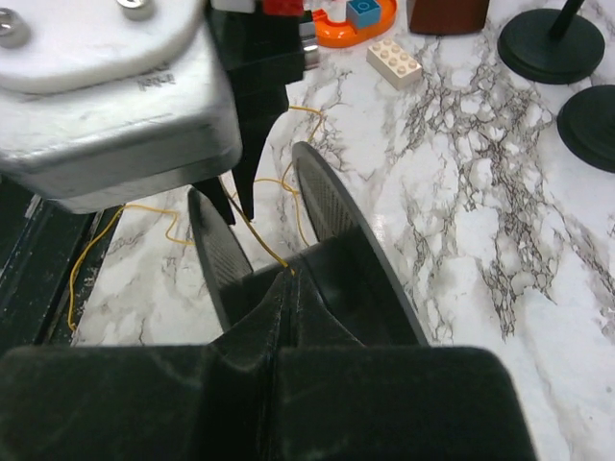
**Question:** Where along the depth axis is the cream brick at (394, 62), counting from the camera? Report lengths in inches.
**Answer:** 16.9 inches.

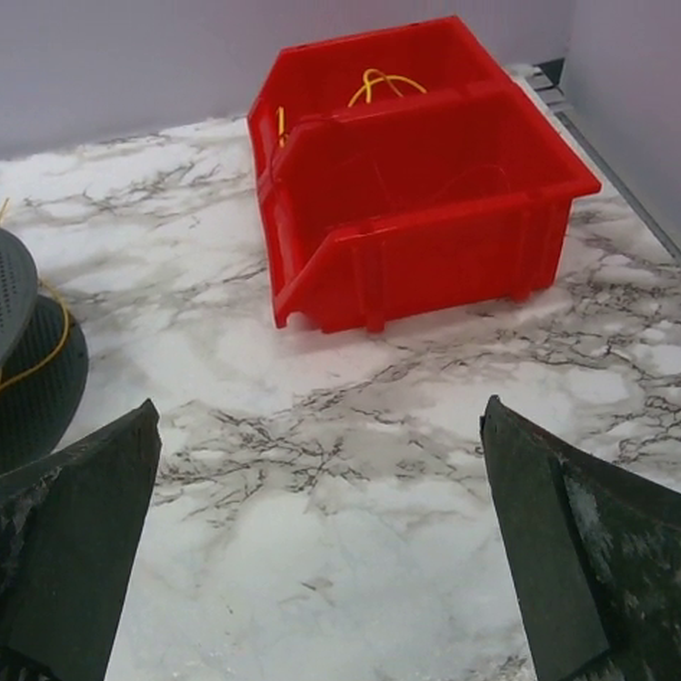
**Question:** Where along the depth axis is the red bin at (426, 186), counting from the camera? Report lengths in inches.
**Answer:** 15.6 inches.

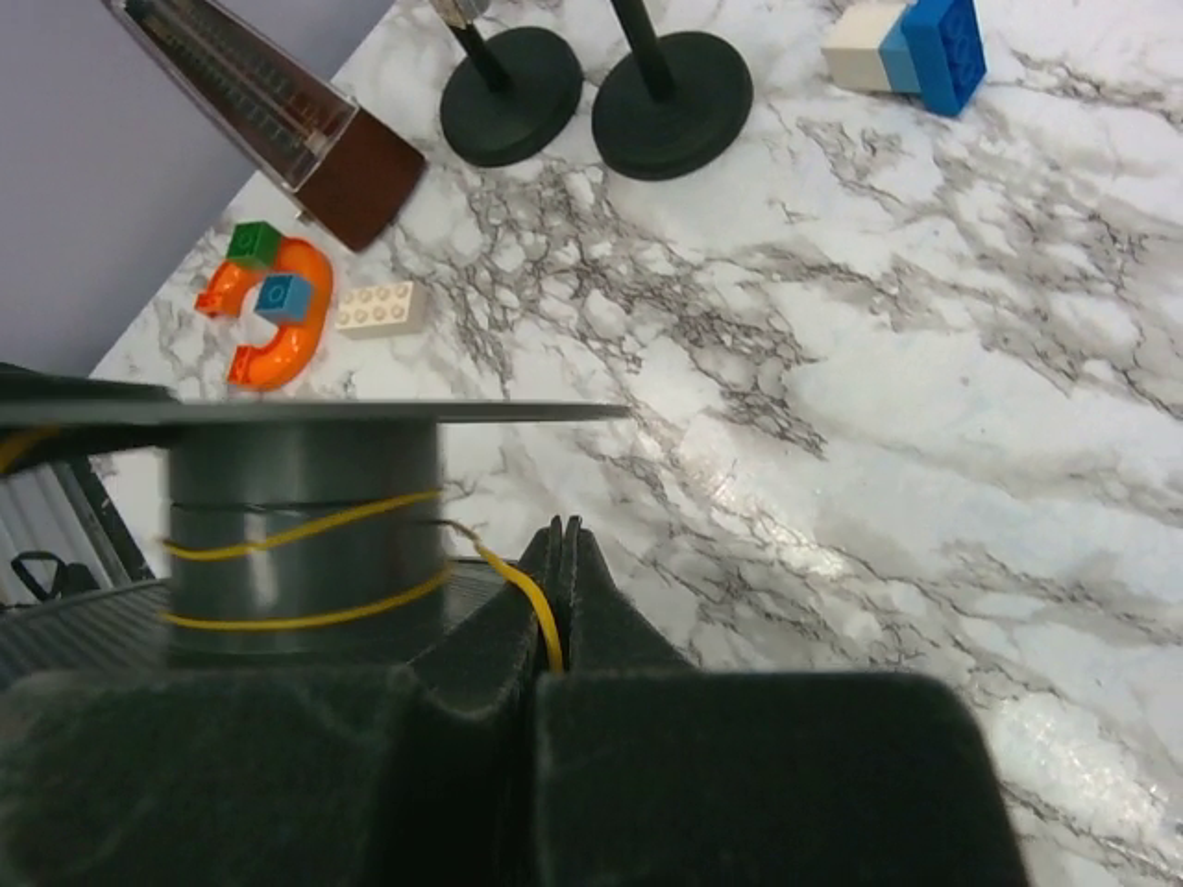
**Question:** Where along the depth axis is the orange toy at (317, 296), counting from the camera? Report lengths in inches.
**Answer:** 21.7 inches.

